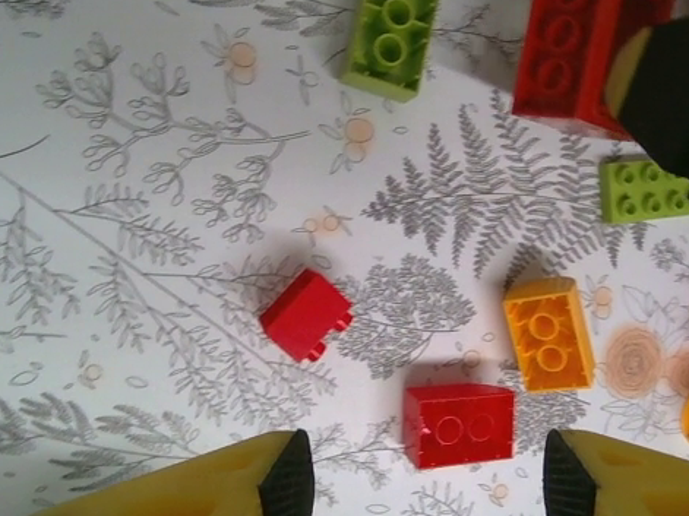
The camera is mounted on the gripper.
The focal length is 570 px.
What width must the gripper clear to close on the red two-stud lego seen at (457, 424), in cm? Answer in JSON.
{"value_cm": 3.5}

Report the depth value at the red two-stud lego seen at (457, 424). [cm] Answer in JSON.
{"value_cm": 25.4}

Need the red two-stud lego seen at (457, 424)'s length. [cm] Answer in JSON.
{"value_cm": 5.2}

